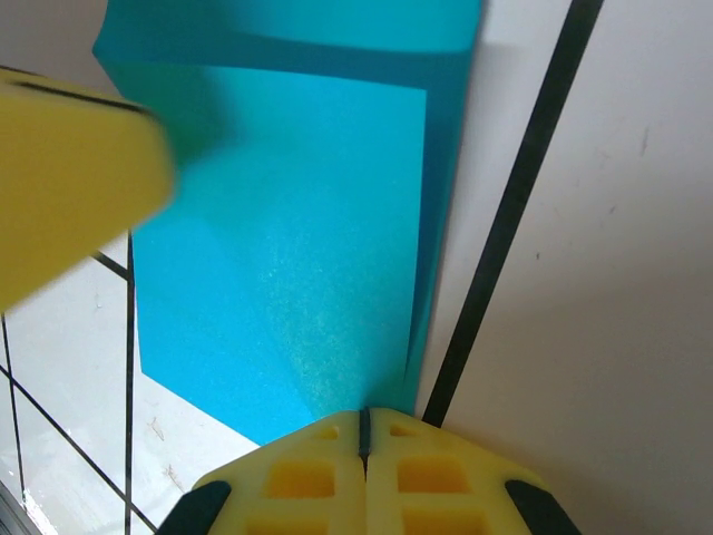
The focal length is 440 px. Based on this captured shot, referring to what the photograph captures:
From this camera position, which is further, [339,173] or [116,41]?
[116,41]

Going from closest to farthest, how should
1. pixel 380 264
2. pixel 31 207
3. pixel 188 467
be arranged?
pixel 31 207 < pixel 380 264 < pixel 188 467

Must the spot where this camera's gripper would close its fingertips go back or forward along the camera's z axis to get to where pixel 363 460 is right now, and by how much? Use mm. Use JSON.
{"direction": "back", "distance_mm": 24}

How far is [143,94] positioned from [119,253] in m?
0.05

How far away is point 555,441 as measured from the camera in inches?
2.90

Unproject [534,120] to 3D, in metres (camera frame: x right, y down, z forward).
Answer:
(0.026, -0.022, 0.064)

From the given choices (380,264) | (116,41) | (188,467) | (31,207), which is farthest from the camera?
(188,467)

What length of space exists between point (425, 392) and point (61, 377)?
169 mm

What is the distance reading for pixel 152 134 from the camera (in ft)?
0.23

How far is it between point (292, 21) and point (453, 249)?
5.1 cm

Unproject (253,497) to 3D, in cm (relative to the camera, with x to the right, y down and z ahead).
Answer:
(-1.4, 3.1, 6.1)

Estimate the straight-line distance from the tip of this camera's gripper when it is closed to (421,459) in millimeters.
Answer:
24

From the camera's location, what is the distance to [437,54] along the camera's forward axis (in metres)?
0.07

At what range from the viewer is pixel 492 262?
7.3 cm

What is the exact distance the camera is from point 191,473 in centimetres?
14.2

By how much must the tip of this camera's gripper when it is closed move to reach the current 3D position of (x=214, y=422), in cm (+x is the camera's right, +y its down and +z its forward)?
(-4.3, 0.9, 3.4)

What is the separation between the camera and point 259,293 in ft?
0.33

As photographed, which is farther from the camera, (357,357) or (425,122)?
(357,357)

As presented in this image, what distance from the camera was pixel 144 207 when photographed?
0.07m

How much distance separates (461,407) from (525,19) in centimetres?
6.5

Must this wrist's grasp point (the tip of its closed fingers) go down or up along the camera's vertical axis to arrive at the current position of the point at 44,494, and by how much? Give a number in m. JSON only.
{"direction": "down", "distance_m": 0.084}

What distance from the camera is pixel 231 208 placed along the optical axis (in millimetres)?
98

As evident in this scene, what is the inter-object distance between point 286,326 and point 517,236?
53 millimetres

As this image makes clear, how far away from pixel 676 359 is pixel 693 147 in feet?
0.10

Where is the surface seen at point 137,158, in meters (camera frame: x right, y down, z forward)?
(-0.035, -0.018, 0.070)

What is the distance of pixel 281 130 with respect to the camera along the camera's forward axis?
84 millimetres

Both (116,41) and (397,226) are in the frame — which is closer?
(397,226)
